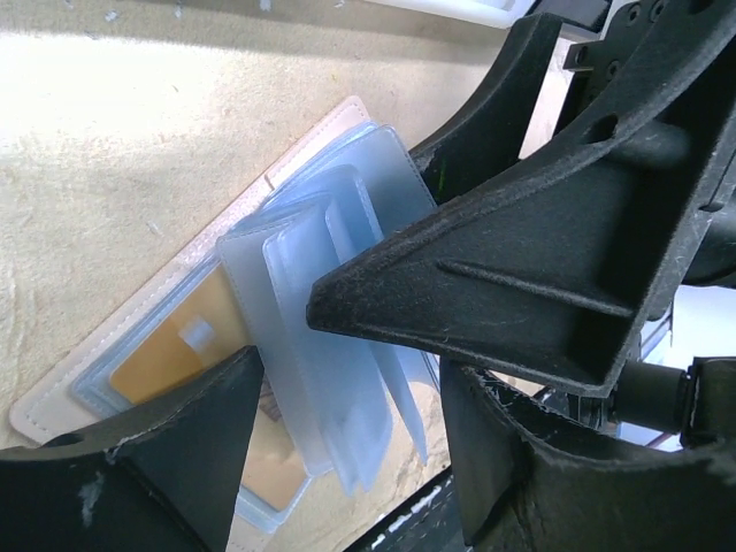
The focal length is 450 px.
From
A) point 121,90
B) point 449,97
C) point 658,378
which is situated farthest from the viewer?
point 658,378

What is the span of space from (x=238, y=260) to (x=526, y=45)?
0.12 meters

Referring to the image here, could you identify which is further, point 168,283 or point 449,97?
point 449,97

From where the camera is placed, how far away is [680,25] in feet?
0.31

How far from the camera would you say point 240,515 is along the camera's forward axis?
164 mm

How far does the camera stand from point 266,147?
15.9 cm

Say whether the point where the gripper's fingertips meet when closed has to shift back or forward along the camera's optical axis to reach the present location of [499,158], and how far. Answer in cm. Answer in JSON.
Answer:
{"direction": "forward", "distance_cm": 2.5}

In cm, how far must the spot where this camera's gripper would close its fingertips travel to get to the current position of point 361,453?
3.5

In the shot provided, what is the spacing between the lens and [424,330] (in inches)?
4.62

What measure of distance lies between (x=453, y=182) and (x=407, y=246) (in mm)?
73

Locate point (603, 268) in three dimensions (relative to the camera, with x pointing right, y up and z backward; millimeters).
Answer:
(60, 3, -117)

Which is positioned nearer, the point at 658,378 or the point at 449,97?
the point at 449,97

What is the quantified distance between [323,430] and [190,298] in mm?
60

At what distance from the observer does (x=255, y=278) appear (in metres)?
0.13

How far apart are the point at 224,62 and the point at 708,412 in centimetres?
43.6

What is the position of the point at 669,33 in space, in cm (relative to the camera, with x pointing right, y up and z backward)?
(6.5, 5.4, -9.7)

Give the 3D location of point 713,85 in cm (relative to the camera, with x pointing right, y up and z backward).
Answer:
(7.3, 4.2, -9.5)

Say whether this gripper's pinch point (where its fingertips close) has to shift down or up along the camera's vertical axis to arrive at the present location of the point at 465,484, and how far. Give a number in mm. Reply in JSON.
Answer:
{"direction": "down", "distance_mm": 25}

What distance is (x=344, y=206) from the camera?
153mm

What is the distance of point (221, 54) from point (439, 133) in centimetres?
8.1

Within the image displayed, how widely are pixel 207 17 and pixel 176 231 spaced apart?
0.07 meters

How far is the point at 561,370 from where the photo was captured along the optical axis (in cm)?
11.8

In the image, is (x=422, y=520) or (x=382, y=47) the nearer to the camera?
(x=382, y=47)

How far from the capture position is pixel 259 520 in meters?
0.17

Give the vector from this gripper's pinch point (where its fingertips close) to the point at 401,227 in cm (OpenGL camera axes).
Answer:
(1.8, 4.4, -1.6)

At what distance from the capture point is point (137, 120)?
128 millimetres

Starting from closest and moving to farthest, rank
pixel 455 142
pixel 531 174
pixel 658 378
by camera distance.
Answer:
pixel 531 174 < pixel 455 142 < pixel 658 378
